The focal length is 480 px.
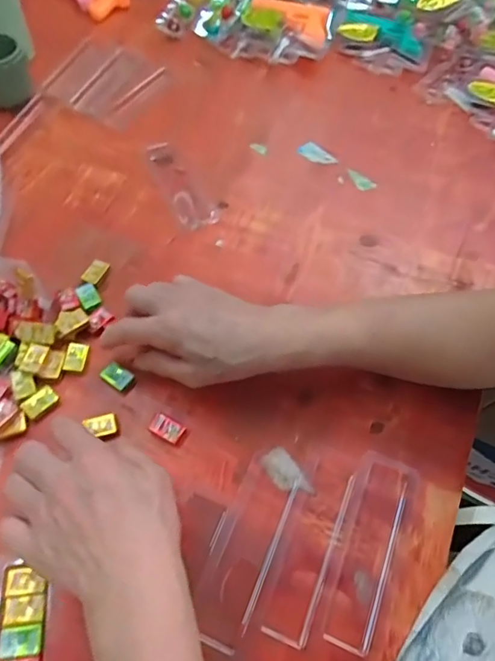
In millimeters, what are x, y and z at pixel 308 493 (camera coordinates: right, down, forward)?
(46, 123, 367)

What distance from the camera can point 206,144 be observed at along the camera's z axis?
0.570 metres

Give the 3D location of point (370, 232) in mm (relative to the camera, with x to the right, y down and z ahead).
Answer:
(129, -103, 508)

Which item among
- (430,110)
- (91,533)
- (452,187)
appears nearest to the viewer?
(91,533)

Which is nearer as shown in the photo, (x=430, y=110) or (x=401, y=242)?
(x=401, y=242)

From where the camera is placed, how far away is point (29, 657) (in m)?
0.302

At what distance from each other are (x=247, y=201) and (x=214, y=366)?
236 mm

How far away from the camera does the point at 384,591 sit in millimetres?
339

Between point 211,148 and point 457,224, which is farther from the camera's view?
point 211,148

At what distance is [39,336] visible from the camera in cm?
40.8

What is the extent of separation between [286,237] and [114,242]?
175 mm

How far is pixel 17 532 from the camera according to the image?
293 millimetres

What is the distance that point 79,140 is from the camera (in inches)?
21.73

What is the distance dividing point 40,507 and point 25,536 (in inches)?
0.71

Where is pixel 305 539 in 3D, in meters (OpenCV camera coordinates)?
(0.042, 0.152, 0.351)

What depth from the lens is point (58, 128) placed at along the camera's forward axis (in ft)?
1.840

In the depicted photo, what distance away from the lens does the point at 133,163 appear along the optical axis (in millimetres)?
539

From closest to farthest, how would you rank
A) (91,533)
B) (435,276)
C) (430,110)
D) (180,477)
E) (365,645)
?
(91,533), (365,645), (180,477), (435,276), (430,110)

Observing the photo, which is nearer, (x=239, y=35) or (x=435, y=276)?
(x=435, y=276)

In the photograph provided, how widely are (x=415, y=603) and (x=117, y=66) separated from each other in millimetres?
668

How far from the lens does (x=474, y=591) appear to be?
27.1cm

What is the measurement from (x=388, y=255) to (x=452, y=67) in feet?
1.059

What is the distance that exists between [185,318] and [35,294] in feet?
0.525
